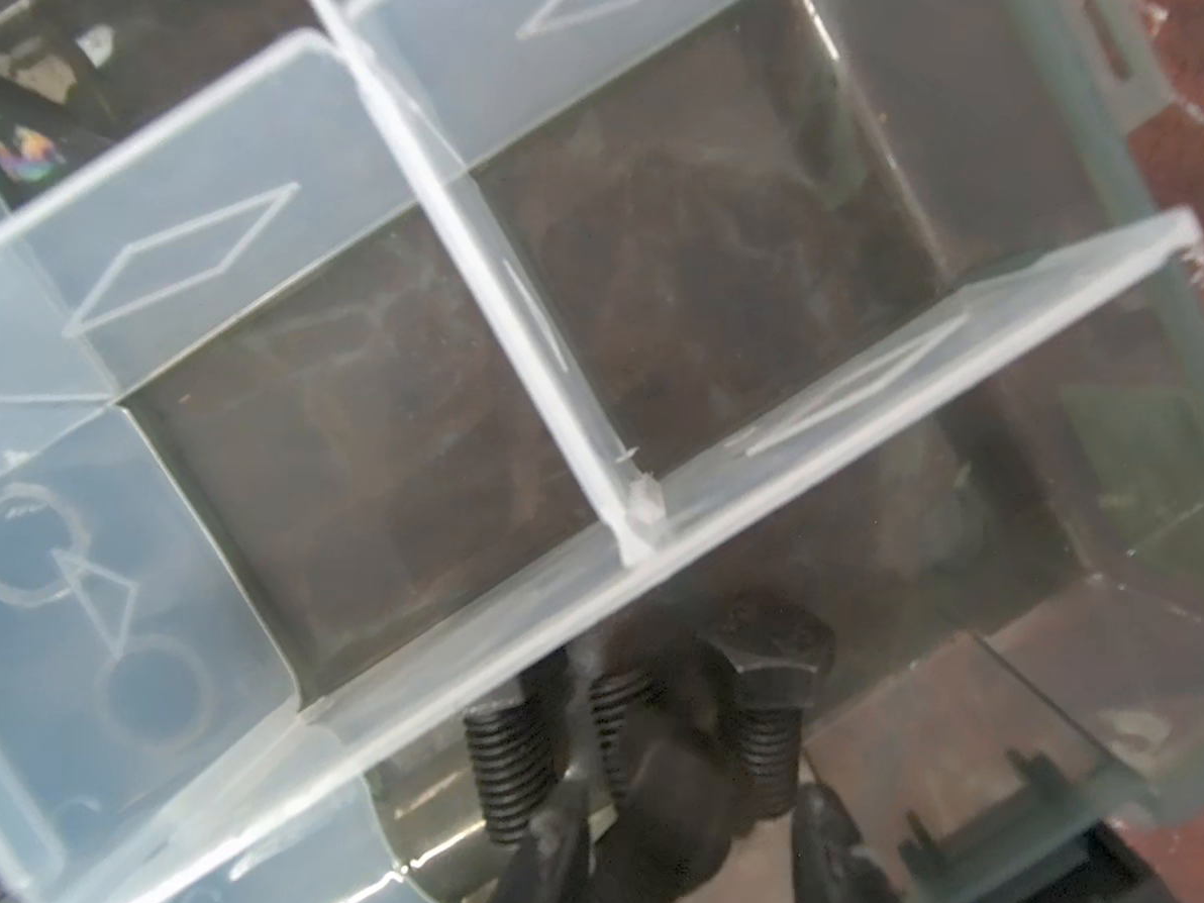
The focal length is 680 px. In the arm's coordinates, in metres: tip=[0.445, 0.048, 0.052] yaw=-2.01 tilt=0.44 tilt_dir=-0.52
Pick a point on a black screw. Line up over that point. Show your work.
Black screw: pixel (509, 737)
Where the gripper would land: (672, 770)
Gap right in the picture ~ -0.027 m
Gap up in the picture ~ 0.001 m
Picture right, in the arm's axes = (cos(yaw), sin(yaw)) = (cos(-2.01), sin(-2.01)) = (-0.425, -0.905)
Picture up, in the arm's axes = (-sin(yaw), cos(yaw)) = (0.905, -0.425)
Move = gap right * picture right + gap up * picture up = -0.027 * (-0.425, -0.905) + 0.001 * (0.905, -0.425) = (0.012, 0.024) m
New position = tip + move = (0.445, 0.048) + (0.012, 0.024) = (0.457, 0.072) m
Distance to move = sqrt(0.012**2 + 0.024**2) = 0.027 m
Already lined up (within 0.02 m)? 0.027 >= 0.02, so no
